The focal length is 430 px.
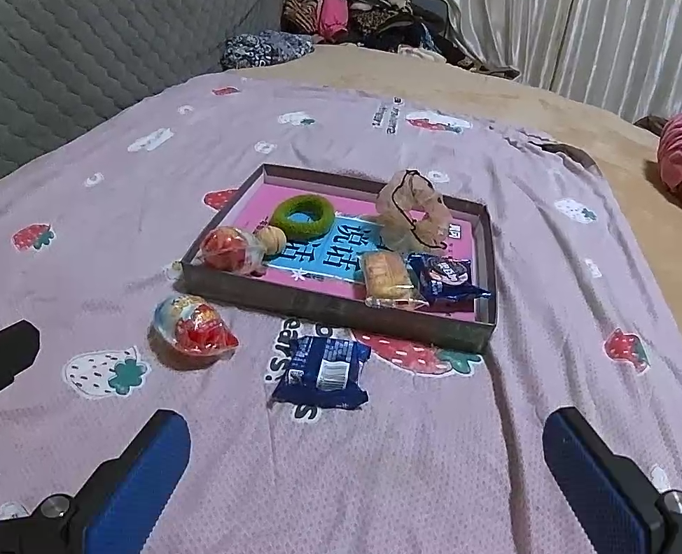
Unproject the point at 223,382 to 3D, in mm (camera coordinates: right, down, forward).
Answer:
(-94, 82, 323)

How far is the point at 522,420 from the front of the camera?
0.305m

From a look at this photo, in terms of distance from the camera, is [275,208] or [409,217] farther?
[275,208]

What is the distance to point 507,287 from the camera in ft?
1.427

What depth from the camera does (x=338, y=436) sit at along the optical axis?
290 mm

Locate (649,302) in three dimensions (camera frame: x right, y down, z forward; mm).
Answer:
(387, 30, 440)

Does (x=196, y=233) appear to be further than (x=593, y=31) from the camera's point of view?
No

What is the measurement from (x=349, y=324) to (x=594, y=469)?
318 millimetres

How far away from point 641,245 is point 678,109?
263.1cm

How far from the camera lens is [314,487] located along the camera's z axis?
25.7cm

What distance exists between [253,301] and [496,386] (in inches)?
9.17

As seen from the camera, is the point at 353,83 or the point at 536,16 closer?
the point at 353,83

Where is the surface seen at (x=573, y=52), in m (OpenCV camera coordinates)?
(1.412, -1.409, 2.114)

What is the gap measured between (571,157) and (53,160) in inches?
37.91

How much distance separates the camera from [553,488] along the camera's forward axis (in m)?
0.255

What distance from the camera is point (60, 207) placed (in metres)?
0.481

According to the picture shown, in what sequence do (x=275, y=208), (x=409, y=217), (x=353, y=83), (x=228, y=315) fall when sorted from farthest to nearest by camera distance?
(x=353, y=83) > (x=275, y=208) > (x=409, y=217) > (x=228, y=315)

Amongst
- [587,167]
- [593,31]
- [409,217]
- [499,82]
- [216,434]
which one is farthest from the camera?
[593,31]

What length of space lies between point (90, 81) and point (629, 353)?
104.6 centimetres

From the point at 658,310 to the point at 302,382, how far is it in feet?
1.467

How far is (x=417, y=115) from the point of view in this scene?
0.856 metres

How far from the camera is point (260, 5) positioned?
4.538 ft

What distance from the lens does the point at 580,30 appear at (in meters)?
2.018
